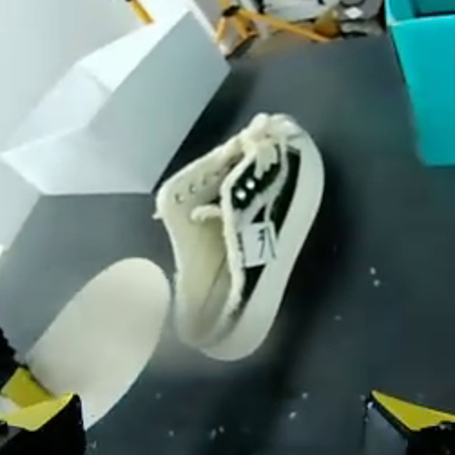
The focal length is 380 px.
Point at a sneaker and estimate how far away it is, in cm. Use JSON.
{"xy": [234, 227], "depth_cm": 29.4}
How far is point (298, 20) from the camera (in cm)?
208.0
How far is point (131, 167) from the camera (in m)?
0.50
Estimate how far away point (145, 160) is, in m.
0.52
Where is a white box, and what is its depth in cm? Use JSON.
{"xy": [116, 100], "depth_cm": 46.4}
